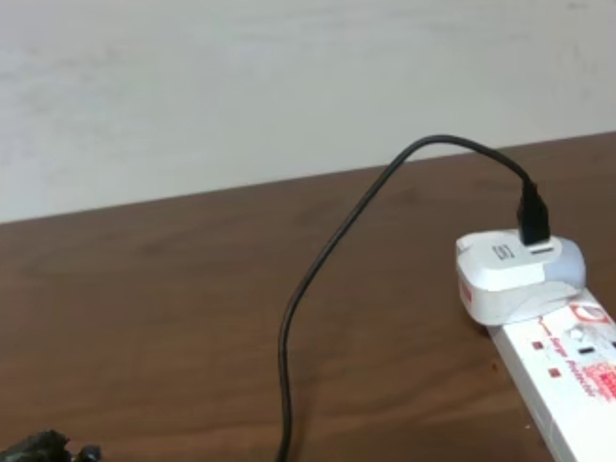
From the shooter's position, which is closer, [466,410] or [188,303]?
[466,410]

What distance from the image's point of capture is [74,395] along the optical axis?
385 millimetres

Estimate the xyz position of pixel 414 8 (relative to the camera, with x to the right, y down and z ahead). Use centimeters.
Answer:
(9.8, -20.3, 55.9)

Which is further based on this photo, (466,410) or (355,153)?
(355,153)

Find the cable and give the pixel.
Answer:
[284, 367]

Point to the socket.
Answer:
[592, 385]

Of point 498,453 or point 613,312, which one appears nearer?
point 498,453

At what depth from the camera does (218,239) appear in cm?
53.9

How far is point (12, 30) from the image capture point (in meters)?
0.556

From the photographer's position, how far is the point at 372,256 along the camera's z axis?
0.474 m

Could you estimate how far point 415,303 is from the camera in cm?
41.2

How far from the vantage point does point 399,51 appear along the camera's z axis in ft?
1.890

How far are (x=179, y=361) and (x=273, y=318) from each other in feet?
0.225

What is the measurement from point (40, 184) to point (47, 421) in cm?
31.6

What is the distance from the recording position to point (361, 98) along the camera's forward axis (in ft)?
1.954

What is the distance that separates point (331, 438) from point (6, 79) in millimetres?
451

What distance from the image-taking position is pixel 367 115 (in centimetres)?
60.3

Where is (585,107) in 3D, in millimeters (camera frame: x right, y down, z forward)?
(285, -127, 608)

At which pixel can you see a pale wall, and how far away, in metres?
(237, 38), 0.566 metres

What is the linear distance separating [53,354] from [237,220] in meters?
0.198
